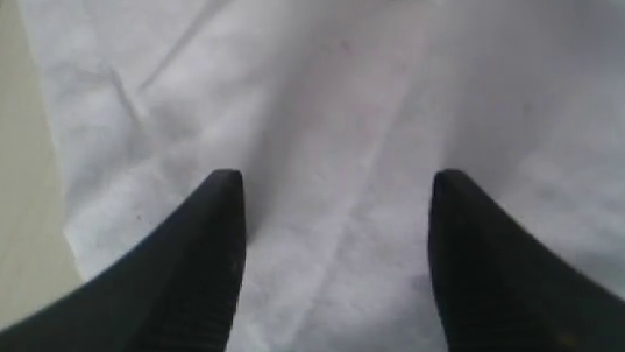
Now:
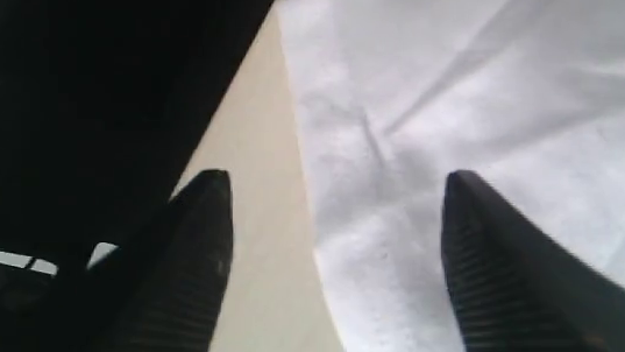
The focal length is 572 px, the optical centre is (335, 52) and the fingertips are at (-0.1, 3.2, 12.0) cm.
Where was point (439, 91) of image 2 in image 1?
[192, 36]
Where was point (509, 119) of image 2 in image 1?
[263, 51]
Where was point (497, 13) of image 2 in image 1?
out of view
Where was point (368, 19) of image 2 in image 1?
out of view
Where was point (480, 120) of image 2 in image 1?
[235, 57]
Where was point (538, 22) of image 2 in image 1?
out of view
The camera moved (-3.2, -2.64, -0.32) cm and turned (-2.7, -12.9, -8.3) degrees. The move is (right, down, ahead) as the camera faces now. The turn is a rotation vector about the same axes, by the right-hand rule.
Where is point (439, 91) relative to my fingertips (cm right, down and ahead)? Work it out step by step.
Match in image 1: (192, 36)
Lens distortion: small
Without the rotation = (192, 36) rotated by (2.7, 12.9, 8.3) degrees = (329, -1)
Parallax in x = 329 - 439 = -110 px
Pixels from centre = 329 - 335 = -6 px
Depth = (focal length * move right - pixels from centre * move ahead) / parallax = (572 * (-3.2) - (-6) * (-0.32)) / (-110) = (-1830.4 - 1.92) / (-110) = -1832.32 / (-110) = 16.7 cm
Right of the camera = (x - centre x) * depth / focal length = (439 - 335) * 16.7 / 572 = 3.0 cm
Down from the camera = (y - centre y) * depth / focal length = (91 - 52) * 16.7 / 572 = 1.1 cm
Offset = (right, down, depth) - fingertips = (3.0, 1.1, 16.7) - (-0.1, 3.2, 12.0) = (3.1, -2.1, 4.7) cm
Between the fingers? no
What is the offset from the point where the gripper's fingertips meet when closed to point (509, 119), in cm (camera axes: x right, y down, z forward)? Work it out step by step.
Match in image 1: (263, 51)
Lens distortion: small
Without the rotation = (263, 51) rotated by (2.7, 12.9, 8.3) degrees = (395, 23)
Parallax in x = 395 - 509 = -114 px
Pixels from centre = 395 - 335 = 60 px
Depth = (focal length * move right - pixels from centre * move ahead) / parallax = (572 * (-3.2) - 60 * (-0.32)) / (-114) = (-1830.4 - (-19.2)) / (-114) = -1811.2 / (-114) = 15.9 cm
Right of the camera = (x - centre x) * depth / focal length = (509 - 335) * 15.9 / 572 = 4.8 cm
Down from the camera = (y - centre y) * depth / focal length = (119 - 52) * 15.9 / 572 = 1.9 cm
Offset = (right, down, depth) - fingertips = (4.8, 1.9, 15.9) - (-0.1, 3.2, 12.0) = (4.9, -1.3, 3.9) cm
Between the fingers? no
